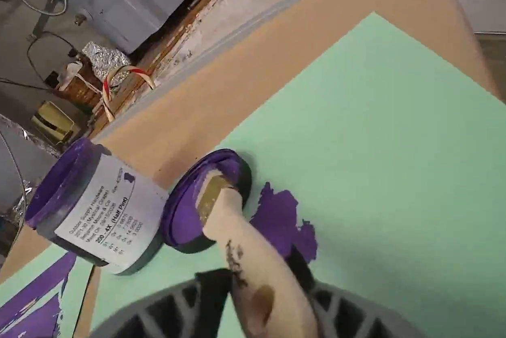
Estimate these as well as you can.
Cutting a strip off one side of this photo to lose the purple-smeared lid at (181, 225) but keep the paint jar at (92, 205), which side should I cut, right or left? right
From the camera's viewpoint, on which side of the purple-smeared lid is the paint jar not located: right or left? right
